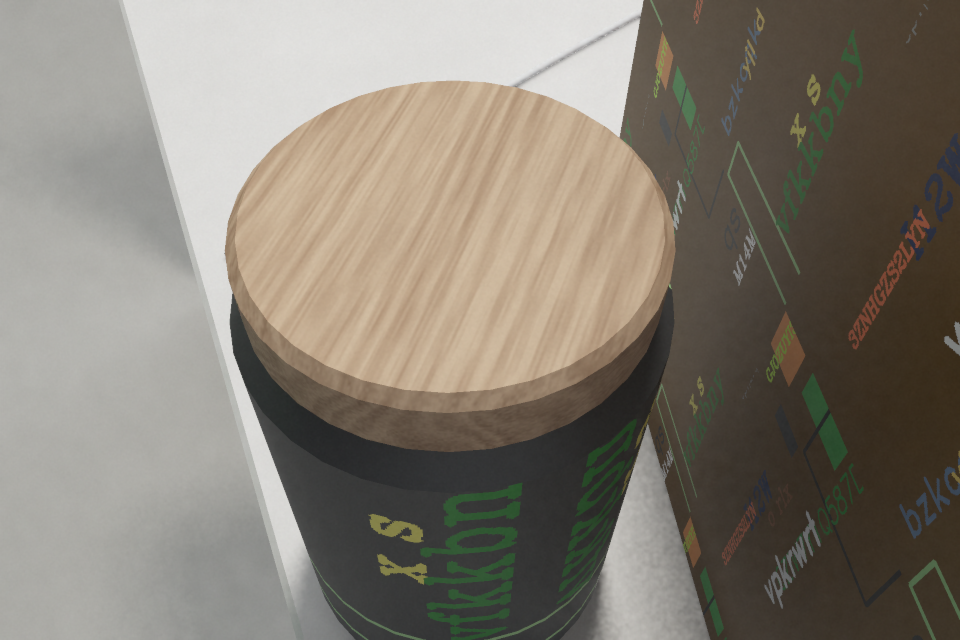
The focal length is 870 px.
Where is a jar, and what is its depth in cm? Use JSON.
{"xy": [453, 350], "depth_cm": 12.4}
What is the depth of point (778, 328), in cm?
16.4
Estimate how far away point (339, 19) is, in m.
0.39
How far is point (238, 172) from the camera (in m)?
0.33
